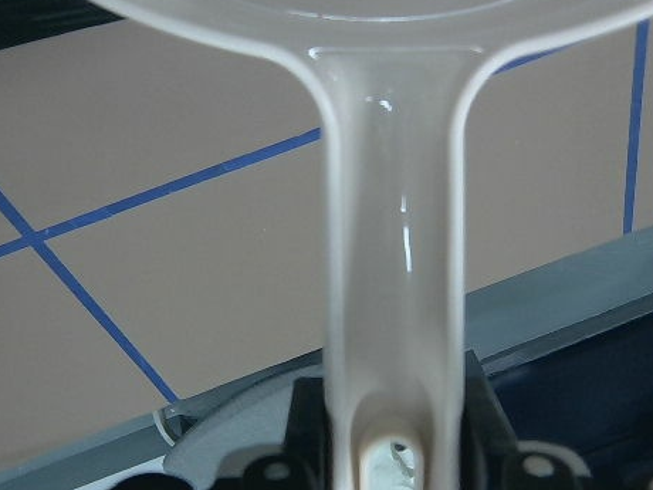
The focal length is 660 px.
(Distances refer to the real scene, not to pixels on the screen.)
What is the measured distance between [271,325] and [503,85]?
289 millimetres

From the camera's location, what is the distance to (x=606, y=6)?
17.4 centimetres

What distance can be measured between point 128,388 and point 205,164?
0.257m

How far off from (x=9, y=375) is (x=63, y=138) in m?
0.245

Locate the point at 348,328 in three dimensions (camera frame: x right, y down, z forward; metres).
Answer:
(0.005, 0.019, 0.153)

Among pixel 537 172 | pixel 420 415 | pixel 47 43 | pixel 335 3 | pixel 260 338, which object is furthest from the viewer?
pixel 260 338

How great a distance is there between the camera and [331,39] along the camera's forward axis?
171 mm

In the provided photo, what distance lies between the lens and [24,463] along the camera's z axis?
0.657 m

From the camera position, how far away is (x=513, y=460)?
11.2 cm

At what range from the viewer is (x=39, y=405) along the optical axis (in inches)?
23.86

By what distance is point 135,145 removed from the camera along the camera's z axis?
17.90 inches

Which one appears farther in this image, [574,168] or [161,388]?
[161,388]

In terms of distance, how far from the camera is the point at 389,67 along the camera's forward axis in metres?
0.154

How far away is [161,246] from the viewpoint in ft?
1.699

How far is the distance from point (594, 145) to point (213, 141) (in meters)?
0.315

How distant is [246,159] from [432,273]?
351mm

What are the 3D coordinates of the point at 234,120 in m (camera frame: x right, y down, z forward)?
(-0.063, -0.086, 0.459)

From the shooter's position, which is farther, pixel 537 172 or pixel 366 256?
pixel 537 172

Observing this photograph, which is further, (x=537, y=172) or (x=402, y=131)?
(x=537, y=172)

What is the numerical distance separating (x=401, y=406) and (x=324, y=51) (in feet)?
0.276

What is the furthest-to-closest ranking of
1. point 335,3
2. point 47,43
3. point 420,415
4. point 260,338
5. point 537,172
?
point 260,338 > point 537,172 > point 47,43 > point 335,3 > point 420,415

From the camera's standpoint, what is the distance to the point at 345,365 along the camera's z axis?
15.3 centimetres

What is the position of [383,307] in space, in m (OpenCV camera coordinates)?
(0.013, 0.014, 0.151)
